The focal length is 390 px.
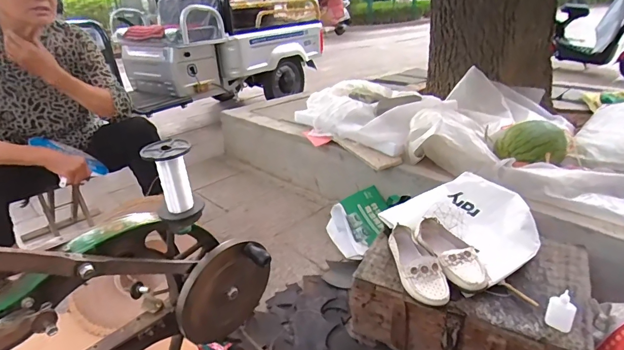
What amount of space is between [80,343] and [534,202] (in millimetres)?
1180

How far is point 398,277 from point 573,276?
0.354 meters

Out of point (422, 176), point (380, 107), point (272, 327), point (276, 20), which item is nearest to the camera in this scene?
point (272, 327)

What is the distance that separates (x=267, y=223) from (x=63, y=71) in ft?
2.660

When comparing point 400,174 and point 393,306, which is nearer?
point 393,306

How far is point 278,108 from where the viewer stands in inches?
75.20

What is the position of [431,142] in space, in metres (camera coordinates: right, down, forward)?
(0.363, -0.098, 1.176)

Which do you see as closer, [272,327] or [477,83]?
[272,327]

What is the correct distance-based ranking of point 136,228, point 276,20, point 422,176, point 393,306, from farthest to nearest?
point 276,20 > point 422,176 > point 393,306 > point 136,228

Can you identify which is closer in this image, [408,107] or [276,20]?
[408,107]

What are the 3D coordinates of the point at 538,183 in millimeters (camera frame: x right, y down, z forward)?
(568, 21, 971)

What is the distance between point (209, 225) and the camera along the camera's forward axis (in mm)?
1502

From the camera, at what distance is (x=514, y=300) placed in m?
0.799

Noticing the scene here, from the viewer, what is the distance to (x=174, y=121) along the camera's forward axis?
2.446m

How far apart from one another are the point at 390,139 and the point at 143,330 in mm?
988

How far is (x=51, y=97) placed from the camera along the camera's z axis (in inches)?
44.56

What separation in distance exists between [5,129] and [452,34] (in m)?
1.518

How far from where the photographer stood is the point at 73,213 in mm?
1479

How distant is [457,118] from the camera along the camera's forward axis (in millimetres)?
1172

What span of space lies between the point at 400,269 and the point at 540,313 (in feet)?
0.928

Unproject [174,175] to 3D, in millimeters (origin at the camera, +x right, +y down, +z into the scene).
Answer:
(-165, 0, 466)

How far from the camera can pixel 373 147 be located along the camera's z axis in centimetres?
136.9

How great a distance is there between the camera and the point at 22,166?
40.55 inches
